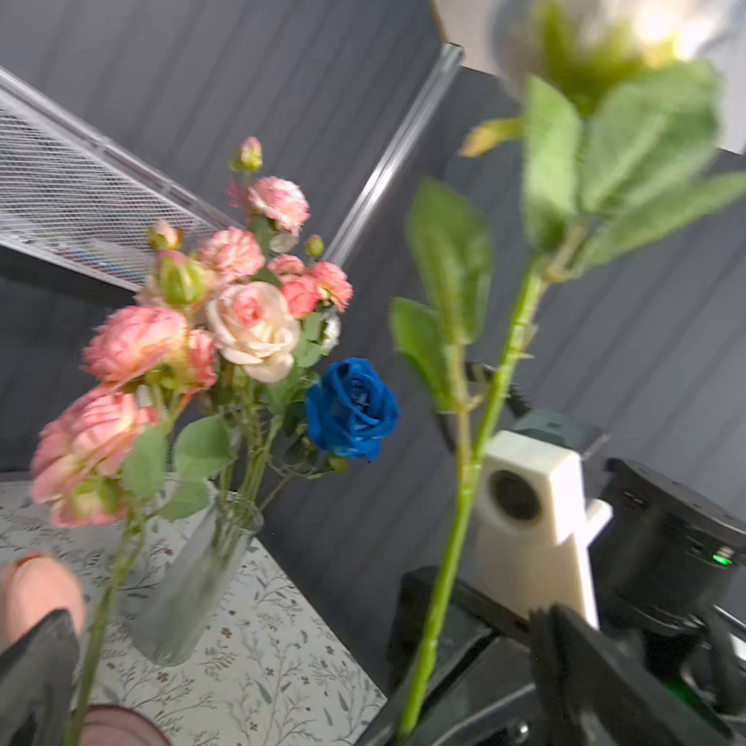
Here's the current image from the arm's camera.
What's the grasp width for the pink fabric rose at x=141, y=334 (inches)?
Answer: About 2.2 in
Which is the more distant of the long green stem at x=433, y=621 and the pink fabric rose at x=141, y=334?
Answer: The pink fabric rose
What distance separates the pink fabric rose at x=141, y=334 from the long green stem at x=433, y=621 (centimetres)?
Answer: About 20.0 cm
